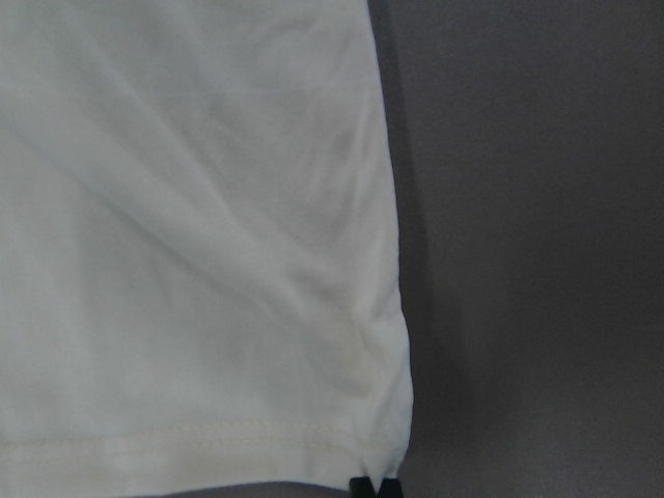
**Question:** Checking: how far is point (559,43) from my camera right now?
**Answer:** 150 millimeters

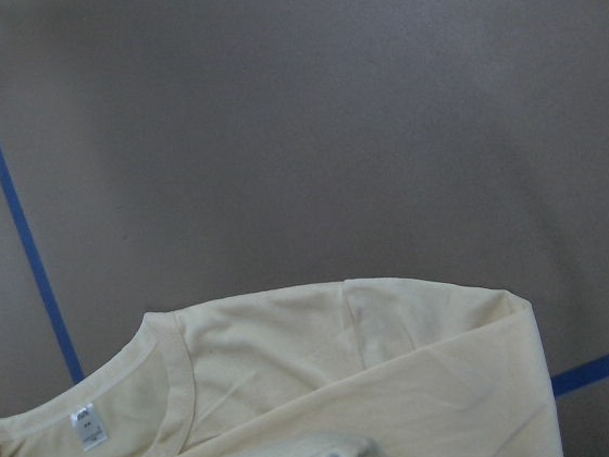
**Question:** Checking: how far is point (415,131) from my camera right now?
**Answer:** 286 millimeters

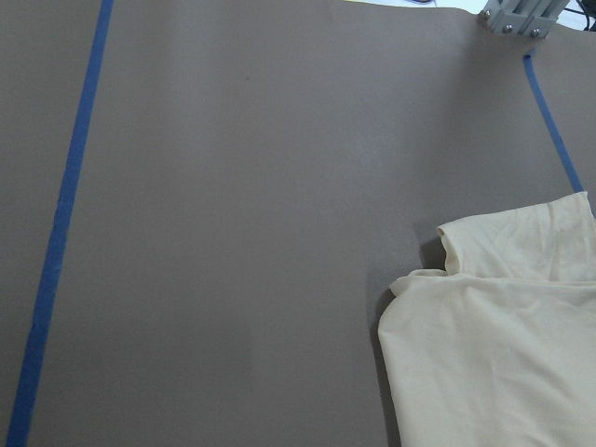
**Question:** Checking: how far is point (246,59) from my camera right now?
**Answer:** 366 millimeters

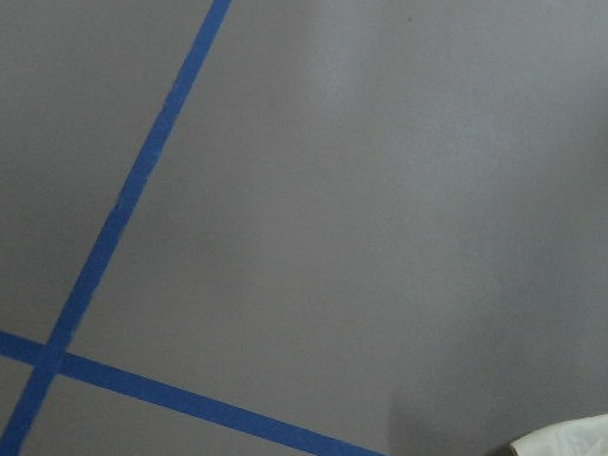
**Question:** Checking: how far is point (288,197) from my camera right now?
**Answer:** 308 millimeters

